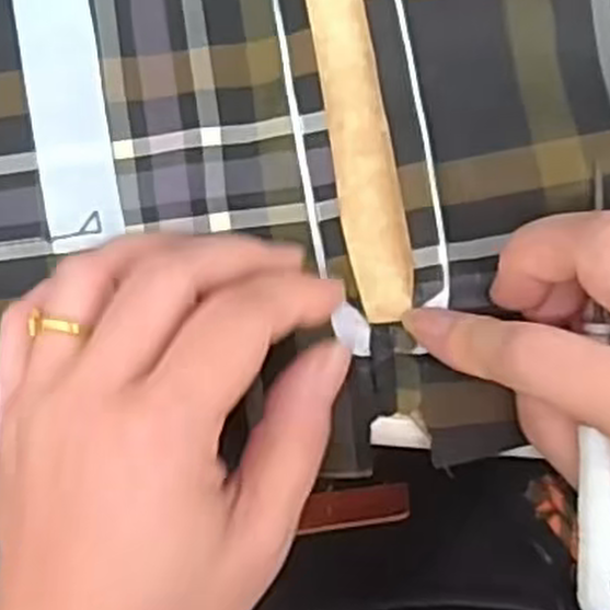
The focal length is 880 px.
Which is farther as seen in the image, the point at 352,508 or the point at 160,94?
the point at 352,508

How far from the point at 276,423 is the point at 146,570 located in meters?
0.053

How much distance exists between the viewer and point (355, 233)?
0.920 ft

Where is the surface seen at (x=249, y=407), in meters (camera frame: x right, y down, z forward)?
(-0.016, 0.029, 0.251)

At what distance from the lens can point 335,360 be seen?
251 millimetres

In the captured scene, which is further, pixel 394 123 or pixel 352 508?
pixel 352 508

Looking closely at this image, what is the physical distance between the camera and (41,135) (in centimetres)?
26.5

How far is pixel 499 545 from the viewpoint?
1.045 feet

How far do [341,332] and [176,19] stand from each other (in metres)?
0.112

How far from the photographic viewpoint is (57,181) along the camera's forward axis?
267 millimetres

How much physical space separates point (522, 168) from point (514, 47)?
3.9 cm

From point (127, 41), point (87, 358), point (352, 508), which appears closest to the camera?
point (87, 358)

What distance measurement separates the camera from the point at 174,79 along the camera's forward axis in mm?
272

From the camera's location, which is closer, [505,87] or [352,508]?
[505,87]

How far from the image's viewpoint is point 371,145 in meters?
0.281

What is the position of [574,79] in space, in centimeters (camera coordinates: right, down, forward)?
(8.4, -7.2, 28.4)

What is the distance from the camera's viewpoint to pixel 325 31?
0.911ft

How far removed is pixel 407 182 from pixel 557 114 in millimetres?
52

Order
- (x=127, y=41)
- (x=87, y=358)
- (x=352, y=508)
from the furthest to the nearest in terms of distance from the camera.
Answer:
(x=352, y=508)
(x=127, y=41)
(x=87, y=358)

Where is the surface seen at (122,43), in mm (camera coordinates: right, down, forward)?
(-58, -83, 267)

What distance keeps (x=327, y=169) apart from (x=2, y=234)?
104 millimetres

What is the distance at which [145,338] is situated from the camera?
22.4cm

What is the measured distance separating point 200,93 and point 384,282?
8.3 cm
